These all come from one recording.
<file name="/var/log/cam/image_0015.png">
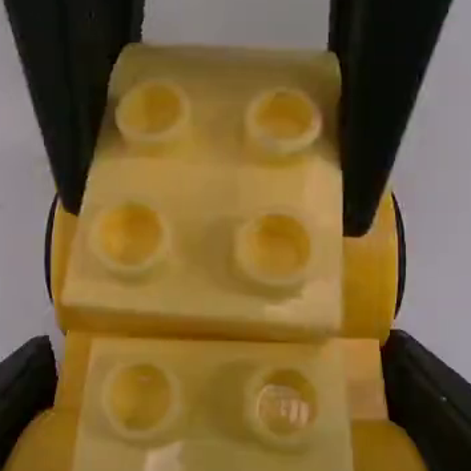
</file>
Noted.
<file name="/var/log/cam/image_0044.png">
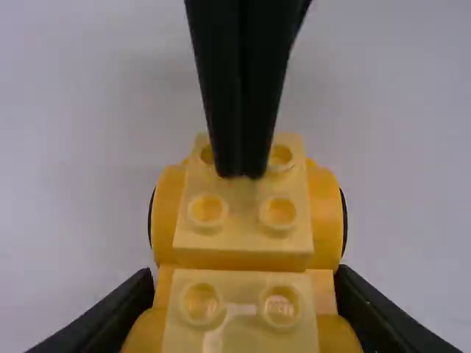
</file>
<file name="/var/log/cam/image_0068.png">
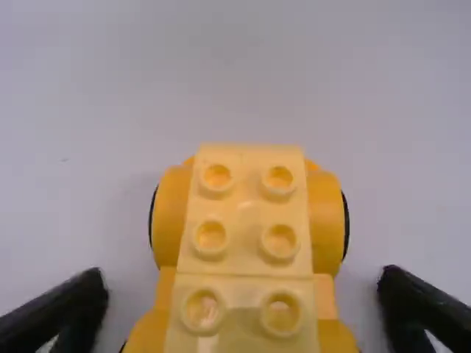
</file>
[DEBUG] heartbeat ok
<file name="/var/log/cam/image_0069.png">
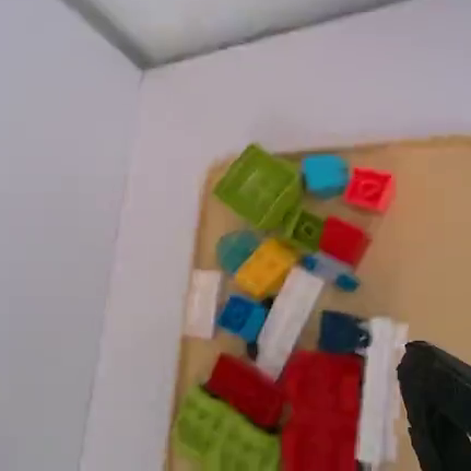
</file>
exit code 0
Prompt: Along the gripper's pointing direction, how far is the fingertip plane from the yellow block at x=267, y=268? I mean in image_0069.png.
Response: around 25.3 centimeters

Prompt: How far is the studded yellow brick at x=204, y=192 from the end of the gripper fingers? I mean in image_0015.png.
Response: around 4.4 centimeters

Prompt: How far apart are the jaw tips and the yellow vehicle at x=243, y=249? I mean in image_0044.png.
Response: around 3.7 centimeters

